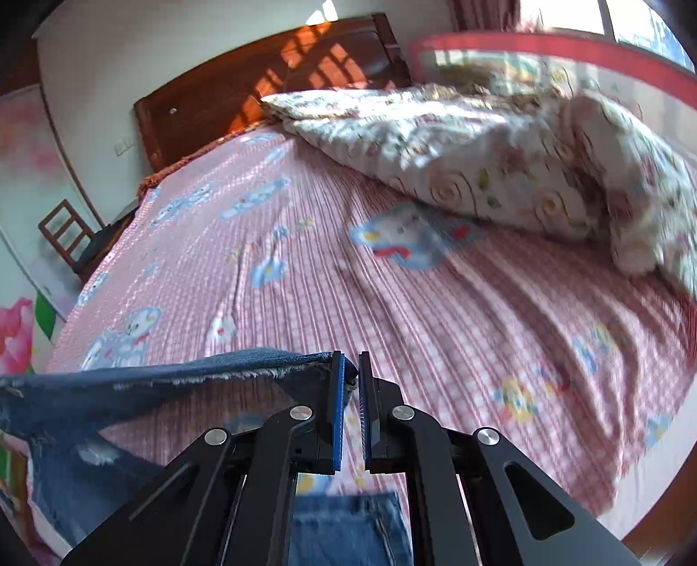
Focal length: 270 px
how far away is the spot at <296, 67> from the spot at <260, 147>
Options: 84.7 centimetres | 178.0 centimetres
84.7 centimetres
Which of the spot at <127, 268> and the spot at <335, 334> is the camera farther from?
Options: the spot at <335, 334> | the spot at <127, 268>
the spot at <127, 268>
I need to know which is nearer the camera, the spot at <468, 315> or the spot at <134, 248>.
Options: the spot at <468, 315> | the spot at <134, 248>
the spot at <468, 315>
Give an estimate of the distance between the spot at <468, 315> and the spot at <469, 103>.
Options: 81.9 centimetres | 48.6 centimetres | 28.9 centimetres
81.9 centimetres
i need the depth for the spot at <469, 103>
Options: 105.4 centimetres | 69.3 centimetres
69.3 centimetres
